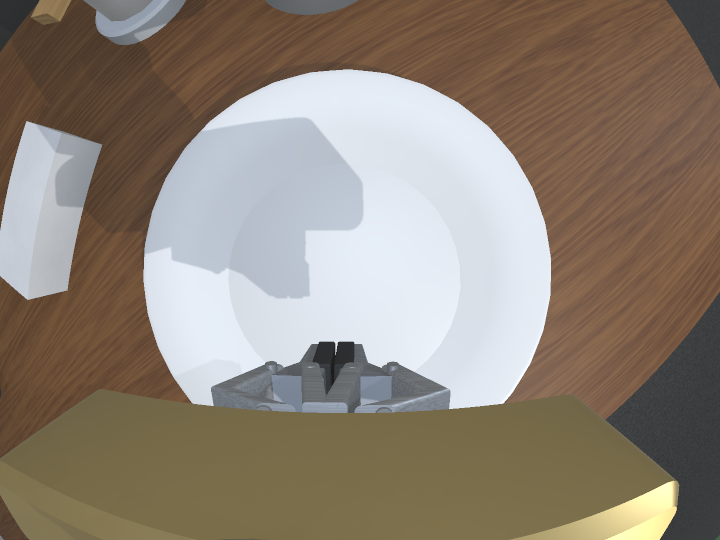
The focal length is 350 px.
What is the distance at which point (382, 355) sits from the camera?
0.702 feet

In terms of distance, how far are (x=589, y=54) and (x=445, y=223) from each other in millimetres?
191

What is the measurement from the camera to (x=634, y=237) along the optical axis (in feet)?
0.68

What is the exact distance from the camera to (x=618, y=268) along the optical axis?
21.0 centimetres

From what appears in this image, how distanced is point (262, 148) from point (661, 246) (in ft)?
1.02

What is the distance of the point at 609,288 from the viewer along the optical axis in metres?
0.21

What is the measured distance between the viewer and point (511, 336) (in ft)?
0.65

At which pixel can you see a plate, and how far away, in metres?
(348, 239), 0.206 metres

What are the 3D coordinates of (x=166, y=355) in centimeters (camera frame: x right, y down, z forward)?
(-12.6, 5.6, 19.6)

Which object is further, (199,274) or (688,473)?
(688,473)

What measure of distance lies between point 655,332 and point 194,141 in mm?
376

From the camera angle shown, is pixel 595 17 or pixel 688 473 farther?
pixel 688 473

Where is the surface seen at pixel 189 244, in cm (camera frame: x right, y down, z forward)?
(-10.7, -1.6, 19.9)

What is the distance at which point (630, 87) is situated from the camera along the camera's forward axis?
193 millimetres

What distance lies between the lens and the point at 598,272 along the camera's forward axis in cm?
21.0

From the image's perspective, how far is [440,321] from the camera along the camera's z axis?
0.21 m

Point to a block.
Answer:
(44, 209)

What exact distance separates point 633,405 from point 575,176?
61.30 inches
